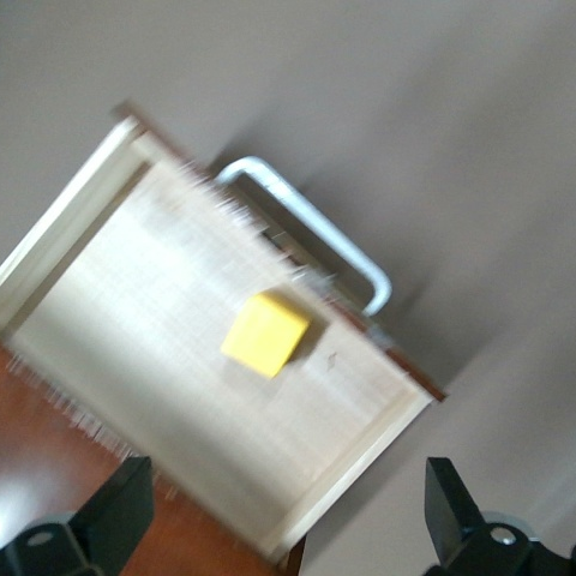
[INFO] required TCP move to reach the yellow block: left: 31 millimeters, then up: 14 millimeters, then forward: 218 millimeters
